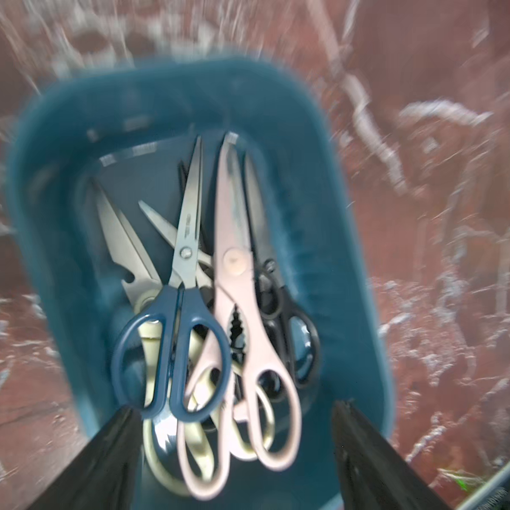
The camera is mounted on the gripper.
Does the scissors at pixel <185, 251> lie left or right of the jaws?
Left.

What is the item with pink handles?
A pair of scissors.

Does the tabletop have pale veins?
Yes, whitish veins run across the tabletop.

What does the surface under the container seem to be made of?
It seems to be made of reddish-brown marble or similar stone.

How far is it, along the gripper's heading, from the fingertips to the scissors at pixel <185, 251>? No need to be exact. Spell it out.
Ten centimetres.

